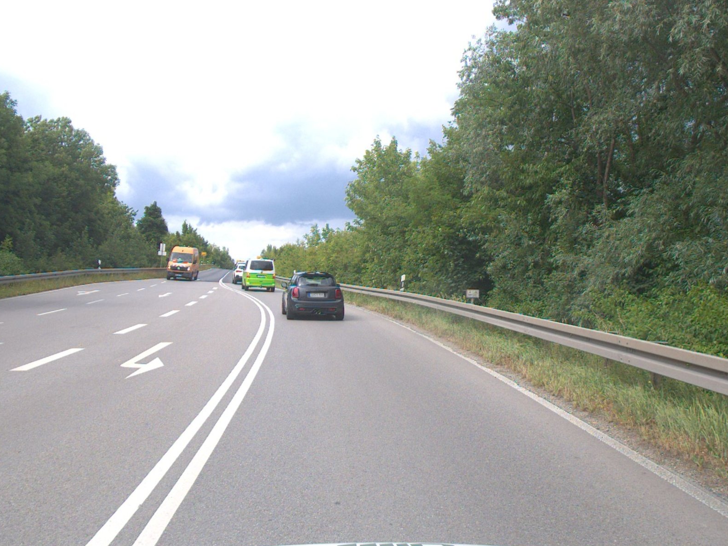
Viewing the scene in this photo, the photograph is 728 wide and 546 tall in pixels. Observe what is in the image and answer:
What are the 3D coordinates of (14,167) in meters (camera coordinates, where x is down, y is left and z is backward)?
(-6.52, 22.67, -47.87)

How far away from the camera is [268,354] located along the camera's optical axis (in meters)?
13.0

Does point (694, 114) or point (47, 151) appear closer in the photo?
point (694, 114)

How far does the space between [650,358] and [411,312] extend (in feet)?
51.1

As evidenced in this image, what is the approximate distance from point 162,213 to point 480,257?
54979 millimetres

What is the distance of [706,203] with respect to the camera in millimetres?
14523

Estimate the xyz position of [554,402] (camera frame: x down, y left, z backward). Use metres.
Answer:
(1.41, -2.18, -8.56)

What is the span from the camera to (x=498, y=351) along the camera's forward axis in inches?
489

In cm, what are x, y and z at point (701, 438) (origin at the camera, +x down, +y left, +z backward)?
(134, -287, -637)

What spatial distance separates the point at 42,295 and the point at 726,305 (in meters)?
28.8

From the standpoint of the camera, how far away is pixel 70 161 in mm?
60574

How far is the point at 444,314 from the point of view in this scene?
799 inches

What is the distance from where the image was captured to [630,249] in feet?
49.2

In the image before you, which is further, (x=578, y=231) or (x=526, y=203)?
(x=526, y=203)

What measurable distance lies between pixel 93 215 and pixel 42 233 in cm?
1051

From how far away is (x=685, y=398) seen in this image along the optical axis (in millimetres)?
7578

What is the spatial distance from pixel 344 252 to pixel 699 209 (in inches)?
1374

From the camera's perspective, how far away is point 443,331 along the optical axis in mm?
17359

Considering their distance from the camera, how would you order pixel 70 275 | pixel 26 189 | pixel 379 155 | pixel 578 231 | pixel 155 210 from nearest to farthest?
1. pixel 578 231
2. pixel 379 155
3. pixel 70 275
4. pixel 26 189
5. pixel 155 210

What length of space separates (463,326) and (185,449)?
38.2ft

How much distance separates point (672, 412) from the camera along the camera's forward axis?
22.7 feet

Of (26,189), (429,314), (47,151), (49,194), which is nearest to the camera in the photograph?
(429,314)

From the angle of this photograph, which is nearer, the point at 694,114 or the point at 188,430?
the point at 188,430
